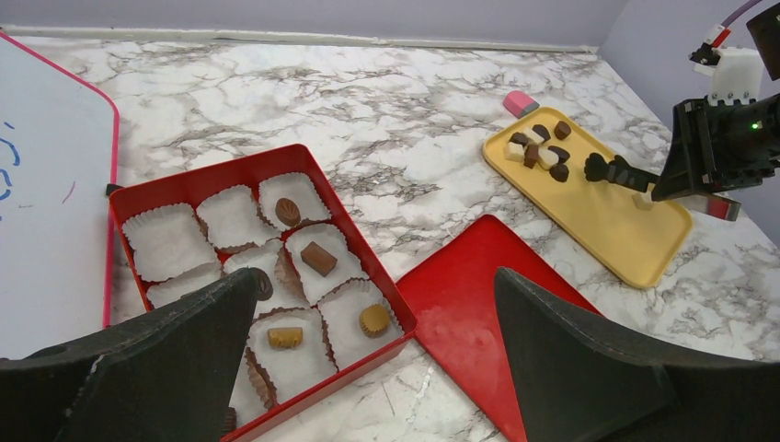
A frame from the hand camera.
(1) With pixel x growing to the right, is the x of the chocolate seen at (315, 255) minus the x of the red lid seen at (445, 289) negative or positive?
Solution: negative
(2) Sliding the red box seen at (190, 186) straight sideways out of the frame, which way is the longer trip, left or right?
Solution: right
(3) In standard image pixel coordinates, would the check x(the chocolate seen at (315, 255)) < x(the red lid seen at (445, 289)) pass?
Solution: yes
